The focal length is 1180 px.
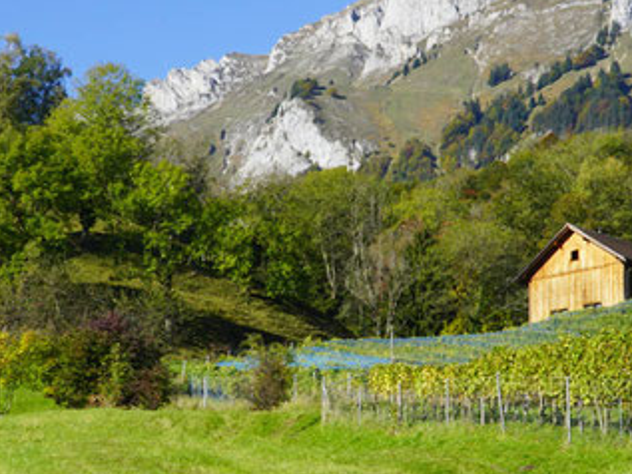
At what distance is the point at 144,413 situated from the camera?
4234cm

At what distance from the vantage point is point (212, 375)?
5186cm

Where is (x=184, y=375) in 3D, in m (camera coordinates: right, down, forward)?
(-5.89, 6.14, 53.18)

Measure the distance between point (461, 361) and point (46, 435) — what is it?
602 inches

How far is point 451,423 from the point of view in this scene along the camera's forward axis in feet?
121

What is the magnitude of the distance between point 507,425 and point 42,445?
553 inches

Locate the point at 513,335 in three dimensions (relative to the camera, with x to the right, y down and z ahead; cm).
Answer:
(871, 433, 5321)

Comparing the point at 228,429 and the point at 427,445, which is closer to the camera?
the point at 427,445

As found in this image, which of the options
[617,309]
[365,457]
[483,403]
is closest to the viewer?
[365,457]

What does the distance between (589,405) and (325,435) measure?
8.10 metres

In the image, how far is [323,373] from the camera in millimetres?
44105

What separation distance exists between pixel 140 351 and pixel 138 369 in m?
0.83

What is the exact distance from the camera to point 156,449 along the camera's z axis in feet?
114

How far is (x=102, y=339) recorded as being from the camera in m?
50.6

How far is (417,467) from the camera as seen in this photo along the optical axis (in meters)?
30.1

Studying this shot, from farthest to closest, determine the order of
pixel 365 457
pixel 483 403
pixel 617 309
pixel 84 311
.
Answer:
pixel 84 311 > pixel 617 309 > pixel 483 403 > pixel 365 457

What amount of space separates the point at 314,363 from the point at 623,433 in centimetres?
1902

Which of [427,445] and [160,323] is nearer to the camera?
[427,445]

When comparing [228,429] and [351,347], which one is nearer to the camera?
[228,429]

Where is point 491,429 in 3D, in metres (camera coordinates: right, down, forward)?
(5.08, 5.57, 35.14)

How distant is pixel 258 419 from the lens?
41.0 metres

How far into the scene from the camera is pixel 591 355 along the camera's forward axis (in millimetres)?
35933

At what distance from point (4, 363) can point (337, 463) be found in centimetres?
2204
